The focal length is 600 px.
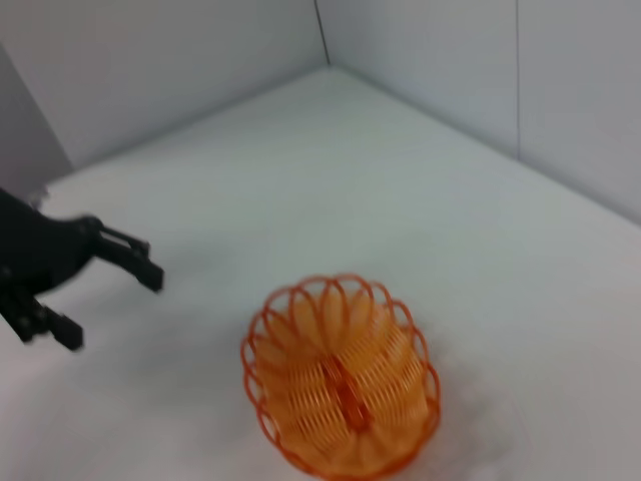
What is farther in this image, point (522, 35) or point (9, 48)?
point (9, 48)

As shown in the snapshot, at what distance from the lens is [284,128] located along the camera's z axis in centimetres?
79.5

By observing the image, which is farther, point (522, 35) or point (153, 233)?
point (153, 233)

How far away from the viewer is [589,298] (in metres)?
0.465

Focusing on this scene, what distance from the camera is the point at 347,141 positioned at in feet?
2.399

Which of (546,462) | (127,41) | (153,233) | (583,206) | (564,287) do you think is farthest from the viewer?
(127,41)

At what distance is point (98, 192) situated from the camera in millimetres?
765

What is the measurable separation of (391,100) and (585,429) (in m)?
0.510

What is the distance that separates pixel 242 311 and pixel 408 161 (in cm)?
25.8

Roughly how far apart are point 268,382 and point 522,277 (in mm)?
222

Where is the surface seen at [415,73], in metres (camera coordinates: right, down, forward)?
(0.106, -0.200, 0.723)

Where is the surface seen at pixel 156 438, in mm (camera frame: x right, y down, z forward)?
(-125, 145, 450)

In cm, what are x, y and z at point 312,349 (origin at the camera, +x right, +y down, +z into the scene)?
(-1.0, 8.3, 46.9)

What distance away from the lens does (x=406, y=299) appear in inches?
19.86

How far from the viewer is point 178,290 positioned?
579mm

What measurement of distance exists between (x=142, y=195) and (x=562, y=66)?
0.483 m

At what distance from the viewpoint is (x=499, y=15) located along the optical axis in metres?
0.550

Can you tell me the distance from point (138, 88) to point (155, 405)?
486 millimetres

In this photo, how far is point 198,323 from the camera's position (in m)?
0.536

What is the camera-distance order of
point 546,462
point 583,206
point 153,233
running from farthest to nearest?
point 153,233, point 583,206, point 546,462

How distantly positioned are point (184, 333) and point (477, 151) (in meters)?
0.357

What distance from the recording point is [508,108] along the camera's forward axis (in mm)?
601

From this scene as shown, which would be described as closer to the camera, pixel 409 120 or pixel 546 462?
pixel 546 462
